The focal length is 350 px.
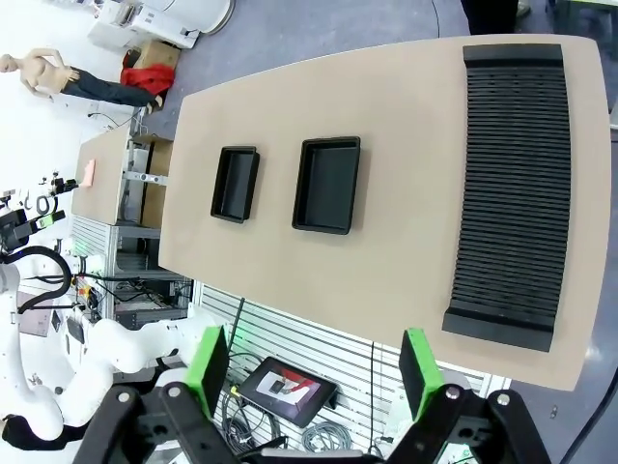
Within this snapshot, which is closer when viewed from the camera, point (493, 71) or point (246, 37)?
point (493, 71)

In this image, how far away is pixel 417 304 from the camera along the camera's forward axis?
0.58m

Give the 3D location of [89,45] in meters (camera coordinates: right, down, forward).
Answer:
(-2.269, -2.016, 2.649)

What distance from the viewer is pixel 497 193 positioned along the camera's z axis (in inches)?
19.12

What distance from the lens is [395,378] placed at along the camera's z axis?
73.2 cm

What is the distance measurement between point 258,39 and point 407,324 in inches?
91.81

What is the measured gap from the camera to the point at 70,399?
0.73 metres

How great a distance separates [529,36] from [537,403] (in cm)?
135.7

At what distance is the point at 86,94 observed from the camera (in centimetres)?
243.1

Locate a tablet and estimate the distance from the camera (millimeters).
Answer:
[282,386], 858 millimeters

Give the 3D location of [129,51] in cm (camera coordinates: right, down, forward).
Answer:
(-170.2, -180.0, 263.5)

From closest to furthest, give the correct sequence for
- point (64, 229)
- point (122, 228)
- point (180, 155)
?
point (180, 155) < point (122, 228) < point (64, 229)

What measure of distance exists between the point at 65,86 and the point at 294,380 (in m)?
3.03

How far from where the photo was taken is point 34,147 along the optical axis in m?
2.48

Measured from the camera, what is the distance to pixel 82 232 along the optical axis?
7.125ft

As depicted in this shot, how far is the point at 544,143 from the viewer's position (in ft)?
1.43

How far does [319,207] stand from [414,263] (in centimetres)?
23.6

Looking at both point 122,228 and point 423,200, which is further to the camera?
point 122,228
